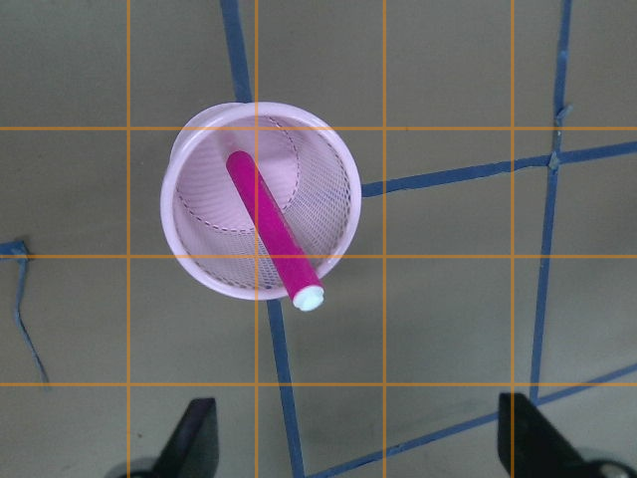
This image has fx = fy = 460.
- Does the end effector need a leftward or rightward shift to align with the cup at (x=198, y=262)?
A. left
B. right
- A
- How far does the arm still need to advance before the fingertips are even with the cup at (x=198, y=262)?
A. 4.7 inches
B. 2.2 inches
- B
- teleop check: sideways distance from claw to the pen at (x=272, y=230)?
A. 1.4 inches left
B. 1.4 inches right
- A
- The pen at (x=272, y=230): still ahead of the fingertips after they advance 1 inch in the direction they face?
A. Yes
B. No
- A
